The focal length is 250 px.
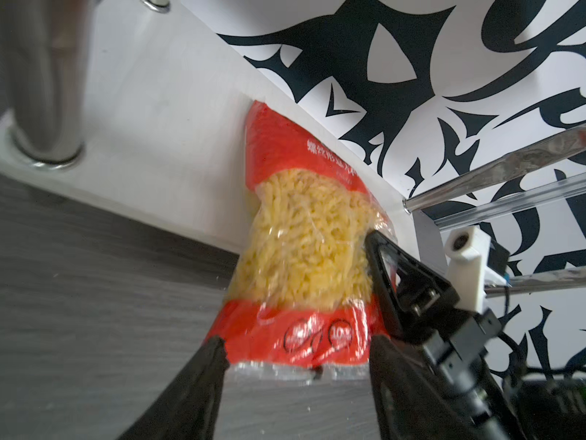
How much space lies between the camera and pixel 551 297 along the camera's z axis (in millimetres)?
625

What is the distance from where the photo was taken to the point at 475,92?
0.442 m

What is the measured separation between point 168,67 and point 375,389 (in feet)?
0.806

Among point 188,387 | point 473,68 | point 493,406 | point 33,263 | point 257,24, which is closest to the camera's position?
point 188,387

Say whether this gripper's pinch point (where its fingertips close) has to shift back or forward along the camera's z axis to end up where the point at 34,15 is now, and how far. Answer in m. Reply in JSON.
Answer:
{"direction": "back", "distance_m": 0.025}

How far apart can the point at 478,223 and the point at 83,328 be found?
97.3cm

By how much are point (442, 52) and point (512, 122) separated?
251 millimetres

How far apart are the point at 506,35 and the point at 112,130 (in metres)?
0.525

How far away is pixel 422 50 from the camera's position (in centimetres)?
38.1

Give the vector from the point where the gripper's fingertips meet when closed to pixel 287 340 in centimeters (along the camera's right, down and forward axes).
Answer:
(-0.3, 1.8, 4.9)

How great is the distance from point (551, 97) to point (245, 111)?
22.62 inches

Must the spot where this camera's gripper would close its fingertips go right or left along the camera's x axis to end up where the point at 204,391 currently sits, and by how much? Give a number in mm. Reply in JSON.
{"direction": "left", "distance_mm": 27}

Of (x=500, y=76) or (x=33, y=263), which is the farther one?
(x=500, y=76)

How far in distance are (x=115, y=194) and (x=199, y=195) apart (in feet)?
0.172

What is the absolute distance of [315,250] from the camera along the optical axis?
0.179 metres

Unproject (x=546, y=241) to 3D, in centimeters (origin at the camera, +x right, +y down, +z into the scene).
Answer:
(68.0, 5.4, 65.9)

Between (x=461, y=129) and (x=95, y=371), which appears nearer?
(x=95, y=371)

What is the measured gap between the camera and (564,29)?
1.149ft

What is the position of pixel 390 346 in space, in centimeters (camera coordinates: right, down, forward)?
(3.4, 4.1, 8.6)

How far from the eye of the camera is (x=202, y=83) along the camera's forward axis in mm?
220

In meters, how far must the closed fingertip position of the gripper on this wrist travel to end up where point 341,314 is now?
0.086

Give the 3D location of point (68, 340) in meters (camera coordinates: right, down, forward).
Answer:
(-0.148, 0.074, 0.163)

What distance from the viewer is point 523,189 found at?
27.19 inches

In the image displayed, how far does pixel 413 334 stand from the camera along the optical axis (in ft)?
0.604

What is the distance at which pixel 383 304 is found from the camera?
19.9 centimetres

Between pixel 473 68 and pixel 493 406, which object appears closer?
pixel 493 406

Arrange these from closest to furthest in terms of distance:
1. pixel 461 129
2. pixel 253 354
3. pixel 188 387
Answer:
pixel 188 387
pixel 253 354
pixel 461 129
